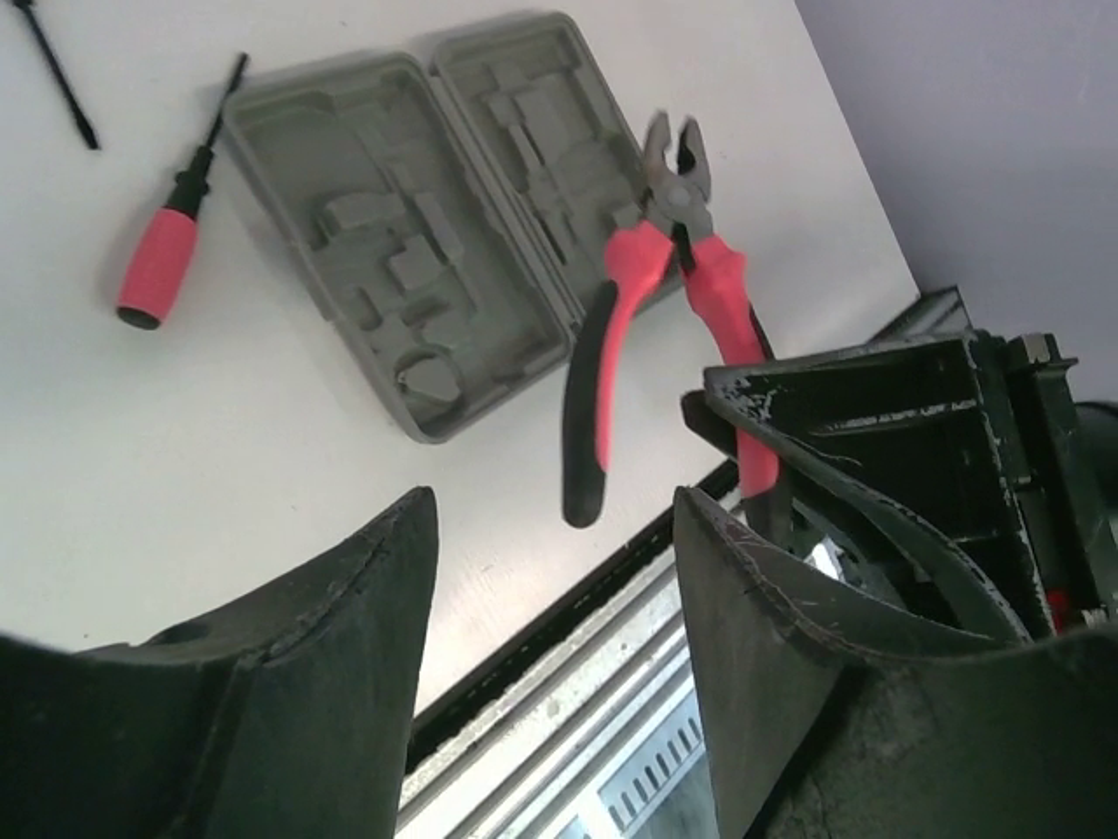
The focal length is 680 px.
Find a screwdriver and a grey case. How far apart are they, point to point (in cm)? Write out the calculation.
Screwdriver: at (161, 261), depth ≈ 30.7 cm
Grey case: at (448, 205), depth ≈ 40.5 cm
Difference across the image ≈ 12.7 cm
Depth difference = 40.5 - 30.7 = 9.8 cm
Total distance = √(difference across the image² + depth difference²) = √(12.7² + 9.8²) = 16.0 cm
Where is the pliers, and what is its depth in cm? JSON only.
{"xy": [676, 226], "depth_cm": 24.0}
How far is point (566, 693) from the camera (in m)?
0.409
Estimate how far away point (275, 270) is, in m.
0.353
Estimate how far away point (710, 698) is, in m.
0.113
